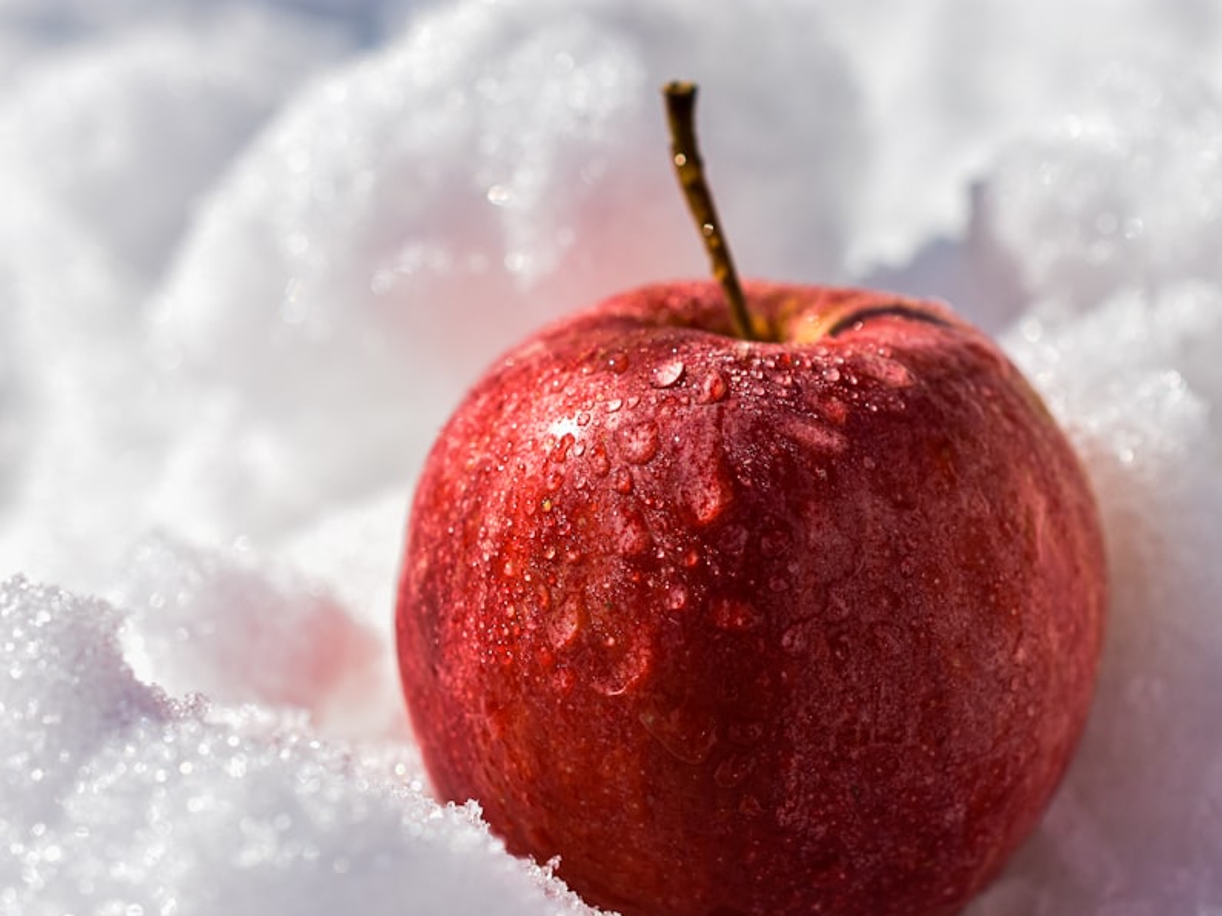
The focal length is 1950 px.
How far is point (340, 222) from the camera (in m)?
0.279
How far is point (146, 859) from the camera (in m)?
0.164
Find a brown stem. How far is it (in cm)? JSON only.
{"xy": [703, 202], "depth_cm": 21.0}
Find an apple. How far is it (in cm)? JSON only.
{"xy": [753, 617], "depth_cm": 18.1}
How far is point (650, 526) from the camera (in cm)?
18.2
